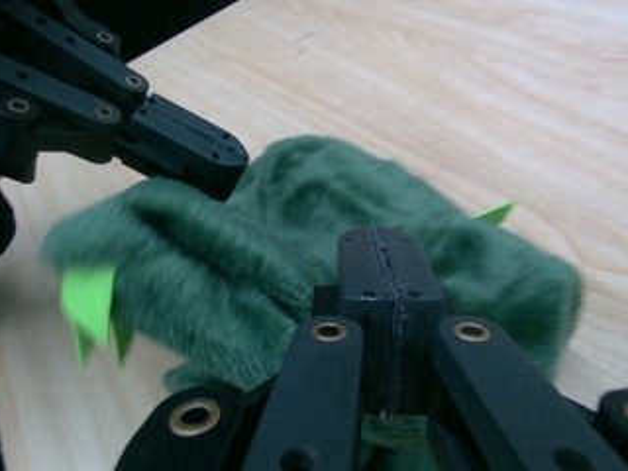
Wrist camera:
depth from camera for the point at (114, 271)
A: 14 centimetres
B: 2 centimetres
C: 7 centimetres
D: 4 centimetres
A
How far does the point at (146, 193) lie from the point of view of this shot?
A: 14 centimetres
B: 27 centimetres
A
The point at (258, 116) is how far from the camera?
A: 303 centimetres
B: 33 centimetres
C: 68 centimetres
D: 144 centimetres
B
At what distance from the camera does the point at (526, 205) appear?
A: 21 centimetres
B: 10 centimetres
A
